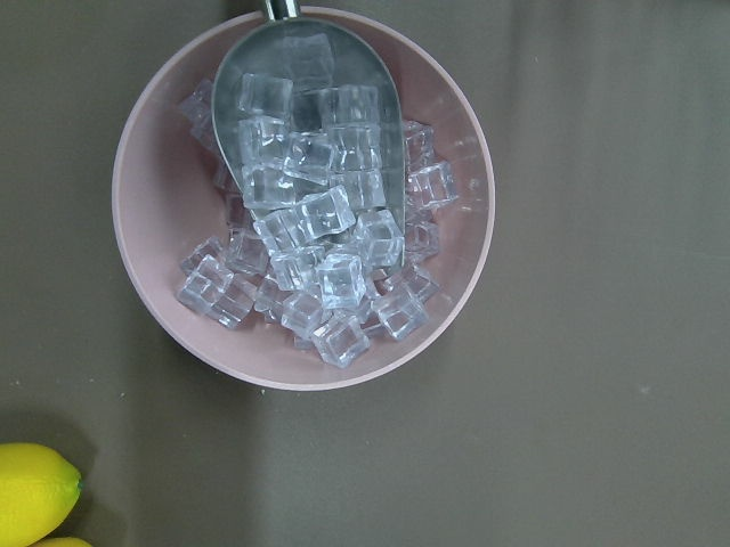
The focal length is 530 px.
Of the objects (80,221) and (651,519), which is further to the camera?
(651,519)

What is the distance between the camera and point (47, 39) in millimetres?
355

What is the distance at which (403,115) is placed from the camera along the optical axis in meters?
0.32

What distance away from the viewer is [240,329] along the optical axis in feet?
1.05

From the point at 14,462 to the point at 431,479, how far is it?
0.909ft

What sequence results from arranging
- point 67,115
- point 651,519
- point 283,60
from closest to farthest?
1. point 283,60
2. point 67,115
3. point 651,519

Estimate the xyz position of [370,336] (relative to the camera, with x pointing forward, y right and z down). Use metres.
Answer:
(0.306, 0.002, 0.038)

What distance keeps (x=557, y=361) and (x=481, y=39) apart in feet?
0.77

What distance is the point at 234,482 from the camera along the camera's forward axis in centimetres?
38.0

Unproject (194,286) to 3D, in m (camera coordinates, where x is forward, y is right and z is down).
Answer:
(0.304, -0.099, 0.009)

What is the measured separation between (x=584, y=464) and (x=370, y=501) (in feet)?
0.53

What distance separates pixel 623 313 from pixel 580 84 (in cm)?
16.7

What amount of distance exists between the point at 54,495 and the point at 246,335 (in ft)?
0.53

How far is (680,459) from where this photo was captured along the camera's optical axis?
0.39 m

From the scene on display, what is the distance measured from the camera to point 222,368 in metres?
0.28

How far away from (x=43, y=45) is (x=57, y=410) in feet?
0.83

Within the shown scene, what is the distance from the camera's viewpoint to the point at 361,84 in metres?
0.28

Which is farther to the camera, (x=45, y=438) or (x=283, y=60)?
(x=45, y=438)

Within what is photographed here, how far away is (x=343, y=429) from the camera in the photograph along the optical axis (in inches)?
15.00

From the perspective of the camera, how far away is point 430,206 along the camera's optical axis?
325 millimetres

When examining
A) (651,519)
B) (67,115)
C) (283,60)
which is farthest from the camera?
(651,519)

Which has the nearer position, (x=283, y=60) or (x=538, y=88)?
(x=283, y=60)

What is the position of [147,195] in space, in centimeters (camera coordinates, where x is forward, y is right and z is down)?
(29.4, -12.2, -4.3)
